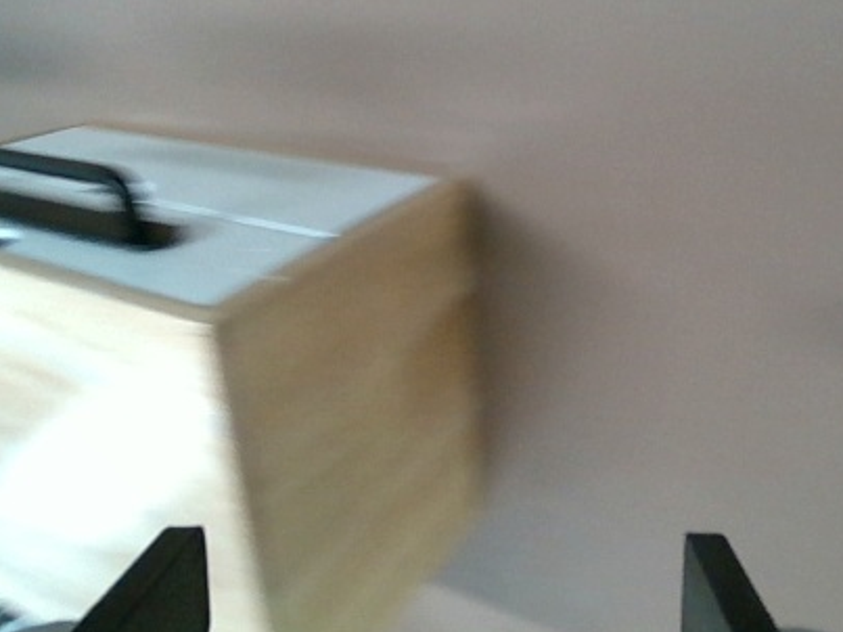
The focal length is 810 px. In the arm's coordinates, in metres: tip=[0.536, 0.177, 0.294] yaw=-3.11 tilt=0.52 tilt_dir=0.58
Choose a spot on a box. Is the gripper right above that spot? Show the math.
Box: at (145, 398)
Going straight down, the gripper lands at: (722, 190)
Gap right in the image ≈ -0.193 m
Gap up in the image ≈ -0.063 m
Image right, in the arm's axes = (cos(yaw), sin(yaw)) = (cos(-3.11), sin(-3.11)) = (-1.000, -0.032)
Image up, in the arm's axes = (-sin(yaw), cos(yaw)) = (0.032, -1.000)
Move = gap right * image right + gap up * image up = -0.193 * (-1.000, -0.032) + (-0.063) * (0.032, -1.000) = (0.191, 0.069) m
Goal = tip + move = (0.536, 0.177) + (0.191, 0.069) = (0.727, 0.246) m
Length of the move = sqrt(0.191^2 + 0.069^2) = 0.203 m
Lined up (within 0.02 m)? 0.203 >= 0.02, so no
